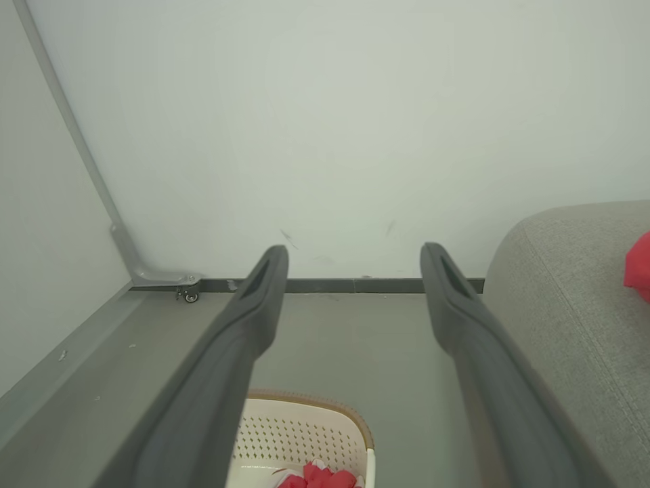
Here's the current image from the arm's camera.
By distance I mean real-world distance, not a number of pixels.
Prompt: how far point (613, 316) from point (199, 445)
Response: Best guess: 350 millimetres.

Prompt: Point (370, 266) is how far from point (378, 196)?
Response: The distance is about 194 millimetres.

Prompt: Tell me which of point (216, 350) and point (176, 80) sits nearer to the lens.
Response: Point (216, 350), I think.

Prompt: How far does the camera sit from point (370, 266)?
Response: 881 millimetres, roughly.

Prompt: depth from camera for point (378, 196)
Response: It's 784 millimetres away.

Prompt: Is it point (581, 292) or point (199, 445) that's closer to the camera?
Response: That would be point (199, 445).

